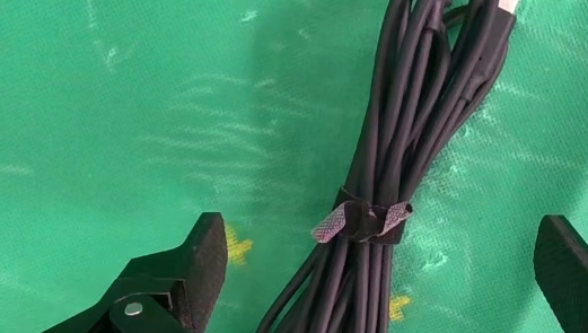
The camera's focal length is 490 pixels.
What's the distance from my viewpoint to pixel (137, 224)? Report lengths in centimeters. 18.5 centimeters.
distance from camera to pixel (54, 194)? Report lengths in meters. 0.186 meters.
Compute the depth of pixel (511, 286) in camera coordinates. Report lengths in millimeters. 177 millimeters.
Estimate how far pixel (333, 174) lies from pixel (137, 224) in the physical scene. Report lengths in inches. 2.9 inches.
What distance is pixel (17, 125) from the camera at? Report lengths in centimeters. 18.3 centimeters.
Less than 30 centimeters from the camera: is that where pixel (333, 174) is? Yes.
